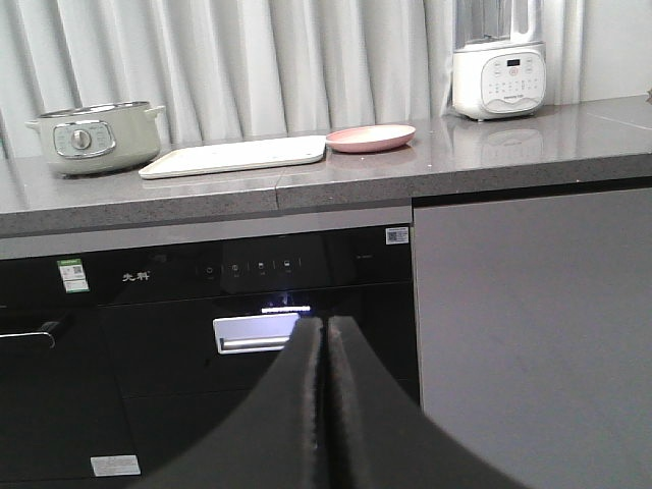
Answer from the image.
How far is point (370,388) located from the white blender at (499,63) in cm? Digits only. -> 123.3
What's the camera depth reading for the white blender at (499,63) in cm? Digits only. -> 117.6
Estimate the true distance between point (237,322) and the tray at (235,157). (Unit: cm) Digits only. -> 40.7
In this picture, how far from the camera is point (341,105) in cm? Digits only. -> 145.2
I'm trying to tell which is farther from the camera, point (344,474) or the tray at (235,157). -> tray at (235,157)
How much greater is the camera distance to point (617,48) than to point (370,388) in cm? Digits only. -> 126.0
